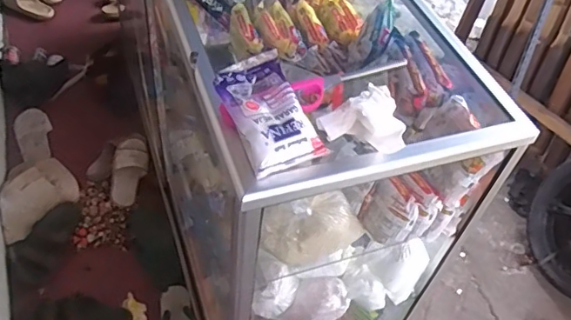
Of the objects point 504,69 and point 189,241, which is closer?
point 189,241

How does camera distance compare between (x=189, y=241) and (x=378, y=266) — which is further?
(x=189, y=241)

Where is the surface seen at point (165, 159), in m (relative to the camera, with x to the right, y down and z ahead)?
(-0.343, -0.001, 1.511)

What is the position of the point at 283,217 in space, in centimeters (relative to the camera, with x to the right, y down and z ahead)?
(-0.3, 7.5, 67.8)

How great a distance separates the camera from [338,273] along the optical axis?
89.3cm

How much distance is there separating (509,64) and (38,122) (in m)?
1.686

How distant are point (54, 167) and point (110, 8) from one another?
726 millimetres

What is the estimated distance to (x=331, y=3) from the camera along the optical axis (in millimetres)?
980

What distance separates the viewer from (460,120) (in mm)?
725

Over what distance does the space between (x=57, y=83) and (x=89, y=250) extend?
653mm

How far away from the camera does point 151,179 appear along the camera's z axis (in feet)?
5.293

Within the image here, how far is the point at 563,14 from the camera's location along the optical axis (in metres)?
1.811

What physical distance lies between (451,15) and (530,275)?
1286mm

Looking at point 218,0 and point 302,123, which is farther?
point 218,0

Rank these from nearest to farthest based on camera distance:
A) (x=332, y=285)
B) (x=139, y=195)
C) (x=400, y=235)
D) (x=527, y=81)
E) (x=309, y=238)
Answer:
(x=309, y=238)
(x=400, y=235)
(x=332, y=285)
(x=139, y=195)
(x=527, y=81)

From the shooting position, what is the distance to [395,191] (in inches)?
28.19

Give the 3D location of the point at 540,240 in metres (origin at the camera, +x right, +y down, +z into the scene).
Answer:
(0.800, 0.252, 1.649)

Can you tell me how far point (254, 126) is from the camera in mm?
548

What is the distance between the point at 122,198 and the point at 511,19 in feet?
5.103

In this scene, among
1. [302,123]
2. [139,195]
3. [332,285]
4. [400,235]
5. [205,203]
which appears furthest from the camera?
[139,195]

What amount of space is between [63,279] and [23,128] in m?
0.555

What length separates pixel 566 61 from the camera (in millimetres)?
1824

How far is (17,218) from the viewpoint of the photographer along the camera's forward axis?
1.495m
